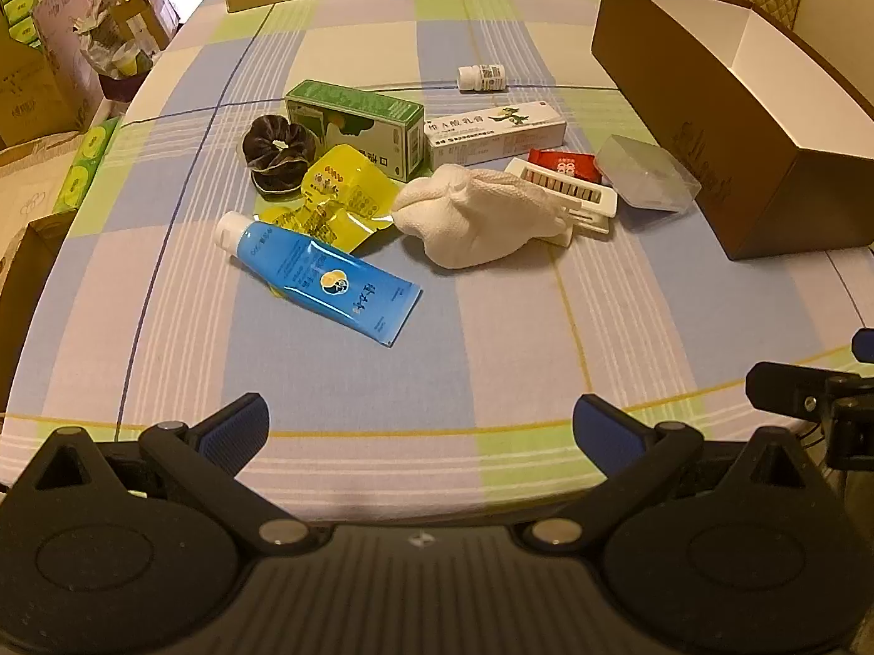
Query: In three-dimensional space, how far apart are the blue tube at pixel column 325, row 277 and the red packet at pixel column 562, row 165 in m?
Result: 0.197
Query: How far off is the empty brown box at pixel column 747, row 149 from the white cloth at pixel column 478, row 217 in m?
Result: 0.214
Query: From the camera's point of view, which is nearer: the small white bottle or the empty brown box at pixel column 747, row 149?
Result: empty brown box
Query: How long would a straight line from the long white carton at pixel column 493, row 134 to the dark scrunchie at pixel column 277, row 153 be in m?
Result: 0.170
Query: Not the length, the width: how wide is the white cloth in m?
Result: 0.093
